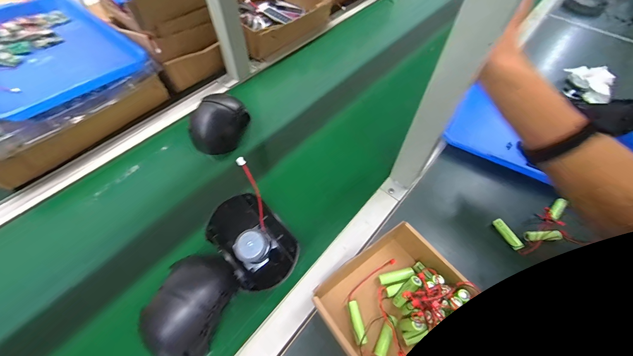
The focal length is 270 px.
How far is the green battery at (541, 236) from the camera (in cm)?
41.9
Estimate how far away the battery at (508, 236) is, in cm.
42.4
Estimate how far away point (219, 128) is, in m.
0.482
